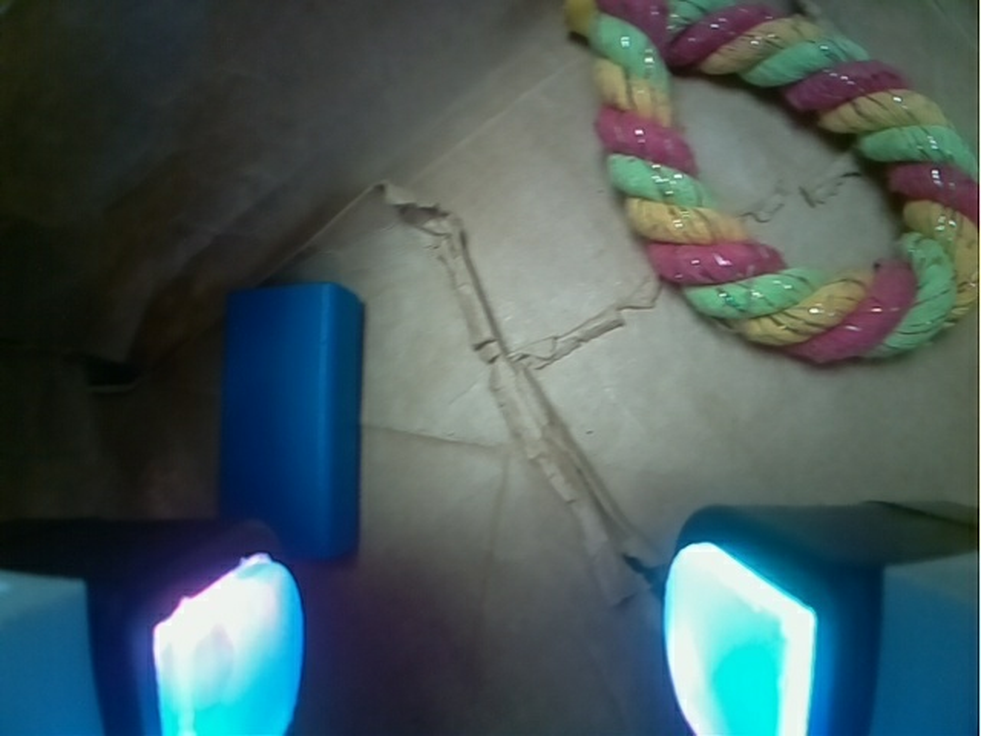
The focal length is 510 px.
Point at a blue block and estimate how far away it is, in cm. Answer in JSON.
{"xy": [292, 390], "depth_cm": 11.7}
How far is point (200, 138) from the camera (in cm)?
11.7
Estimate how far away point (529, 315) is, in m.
0.12
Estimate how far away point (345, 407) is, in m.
0.12
